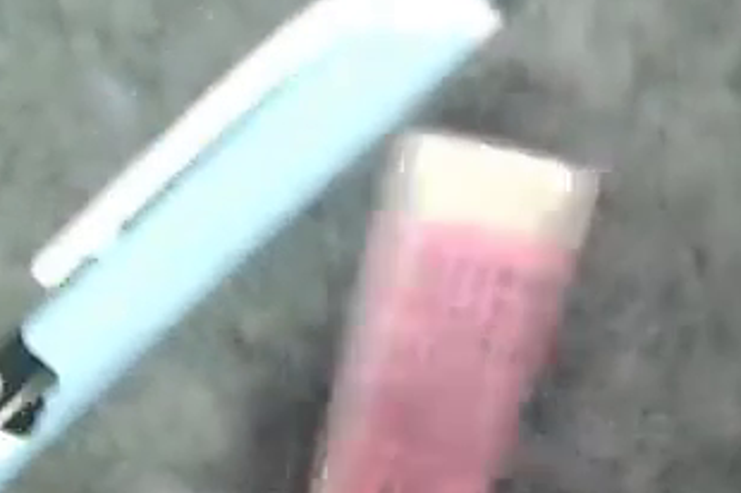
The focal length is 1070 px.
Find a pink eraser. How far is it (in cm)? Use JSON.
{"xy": [438, 388], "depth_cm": 10.2}
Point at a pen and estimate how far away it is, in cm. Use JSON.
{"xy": [127, 329], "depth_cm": 10.6}
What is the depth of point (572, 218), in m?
0.097
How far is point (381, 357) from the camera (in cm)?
10.1
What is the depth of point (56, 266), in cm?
10.4
